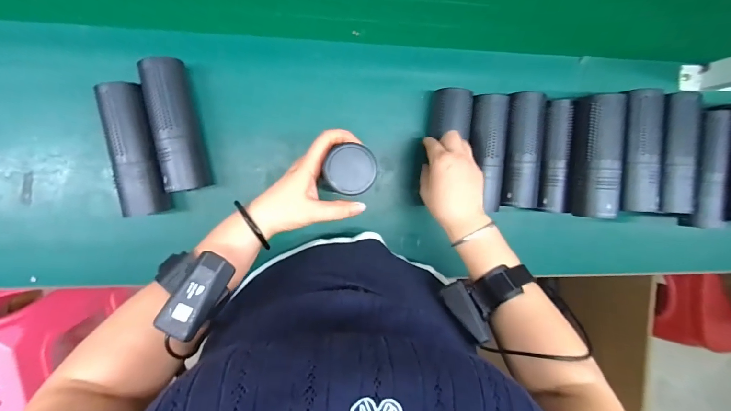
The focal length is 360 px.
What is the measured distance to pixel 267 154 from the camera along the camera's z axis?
0.523m

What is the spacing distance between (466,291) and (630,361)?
111.9 cm

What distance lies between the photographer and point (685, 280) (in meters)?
1.041

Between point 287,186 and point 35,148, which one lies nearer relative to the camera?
point 287,186

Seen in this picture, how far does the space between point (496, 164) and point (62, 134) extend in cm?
58.3

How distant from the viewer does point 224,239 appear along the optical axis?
1.161ft

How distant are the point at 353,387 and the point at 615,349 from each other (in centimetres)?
134.4

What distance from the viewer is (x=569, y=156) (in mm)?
504

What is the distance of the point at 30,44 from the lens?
444 millimetres

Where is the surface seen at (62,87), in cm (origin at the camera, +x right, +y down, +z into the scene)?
(-38.8, -15.1, 45.9)

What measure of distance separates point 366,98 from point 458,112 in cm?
13.1

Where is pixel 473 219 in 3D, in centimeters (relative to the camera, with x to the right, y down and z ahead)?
(12.4, 1.6, 41.2)

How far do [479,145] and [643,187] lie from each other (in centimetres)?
22.3

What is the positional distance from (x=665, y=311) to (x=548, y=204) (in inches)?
35.85

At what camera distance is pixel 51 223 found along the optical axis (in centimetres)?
47.8

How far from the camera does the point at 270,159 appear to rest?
52.4cm

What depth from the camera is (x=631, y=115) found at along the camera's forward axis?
18.99 inches

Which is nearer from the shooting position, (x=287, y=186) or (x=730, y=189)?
(x=287, y=186)

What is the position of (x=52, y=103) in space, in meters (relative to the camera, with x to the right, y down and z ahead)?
(-0.406, -0.133, 0.464)

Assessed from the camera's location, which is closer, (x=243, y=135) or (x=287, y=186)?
(x=287, y=186)

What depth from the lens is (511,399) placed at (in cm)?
20.4
